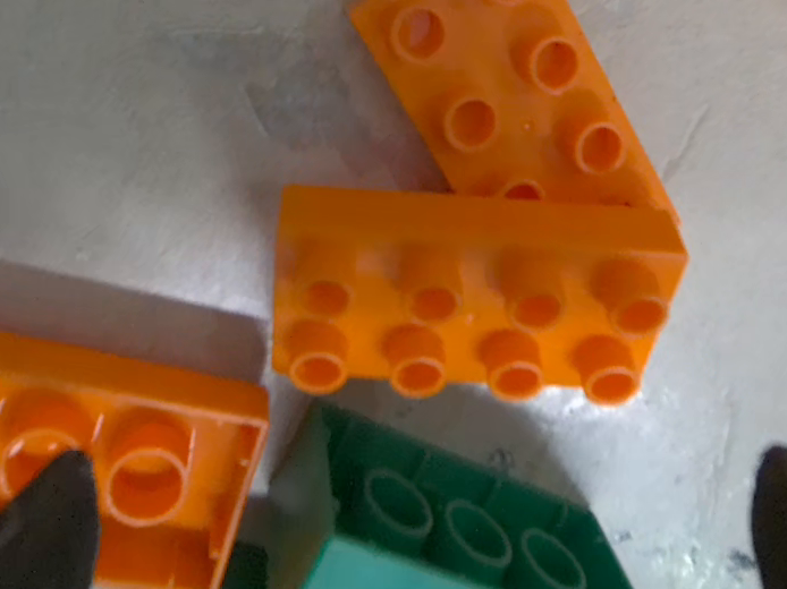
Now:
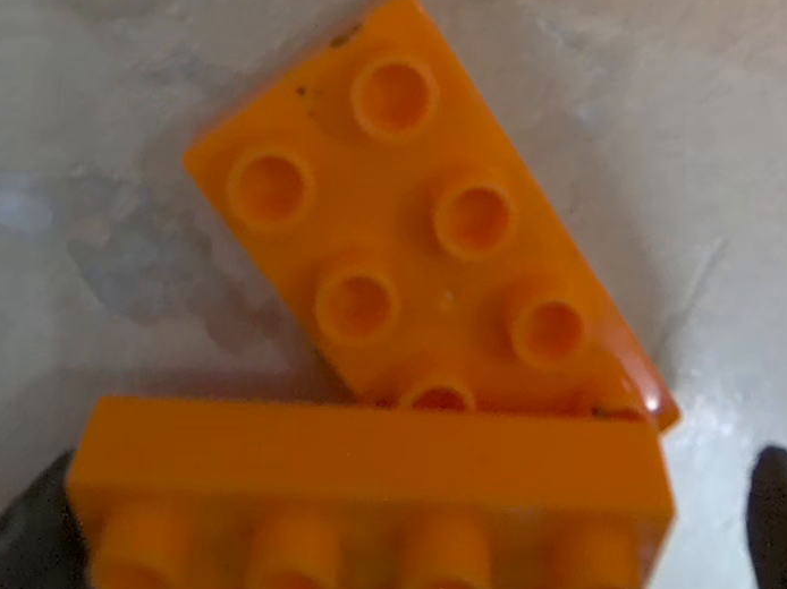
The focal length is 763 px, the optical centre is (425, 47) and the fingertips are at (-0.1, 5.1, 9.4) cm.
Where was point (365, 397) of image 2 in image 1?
[471, 191]
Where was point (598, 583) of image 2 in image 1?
[638, 299]
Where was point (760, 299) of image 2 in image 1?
[731, 152]
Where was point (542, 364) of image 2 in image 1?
[593, 171]
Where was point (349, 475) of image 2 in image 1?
[471, 230]
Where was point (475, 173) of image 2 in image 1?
[557, 32]
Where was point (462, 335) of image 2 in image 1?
[539, 150]
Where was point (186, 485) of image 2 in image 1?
[359, 235]
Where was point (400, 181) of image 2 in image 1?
[507, 34]
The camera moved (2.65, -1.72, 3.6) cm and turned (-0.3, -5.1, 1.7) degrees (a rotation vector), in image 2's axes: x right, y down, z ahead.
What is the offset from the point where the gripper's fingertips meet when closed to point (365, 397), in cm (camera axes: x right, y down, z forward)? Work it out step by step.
Same point in image 1: (471, 191)
Lens distortion: small
Corrected for the turn = (471, 191) rotated by (0.3, 5.1, -1.7) degrees = (544, 186)
Disparity in y = 186 - 397 = -211 px
Pixels from centre = 186 - 47 = 139 px
Depth = (focal length × move down - pixels from centre × move ahead) / disparity = (763 × (-1.72) - 139 × 3.6) / (-211) = (-1312.36 - 500.4) / (-211) = -1812.76 / (-211) = 8.6 cm
Right of the camera ≈ -0.7 cm
Down from the camera ≈ 3.7 cm
From the fingertips = (right, down, depth) - fingertips = (-0.7, 3.7, 8.6) - (-0.1, 5.1, 9.4) = (-0.6, -1.4, -0.8) cm
Between the fingers? maybe
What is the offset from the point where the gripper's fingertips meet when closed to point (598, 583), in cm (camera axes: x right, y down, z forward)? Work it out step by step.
Same point in image 1: (638, 299)
Lens distortion: small
Corrected for the turn = (638, 299) rotated by (0.3, 5.1, -1.7) degrees = (720, 294)
Disparity in y = 294 - 583 = -289 px
Pixels from centre = 294 - 47 = 247 px
Depth = (focal length × move down - pixels from centre × move ahead) / disparity = (763 × (-1.72) - 247 × 3.6) / (-289) = (-1312.36 - 889.2) / (-289) = -2201.56 / (-289) = 7.6 cm
Right of the camera ≈ 1.7 cm
Down from the camera ≈ 5.0 cm
From the fingertips = (right, down, depth) - fingertips = (1.7, 5.0, 7.6) - (-0.1, 5.1, 9.4) = (1.8, -0.1, -1.8) cm
Between the fingers? yes
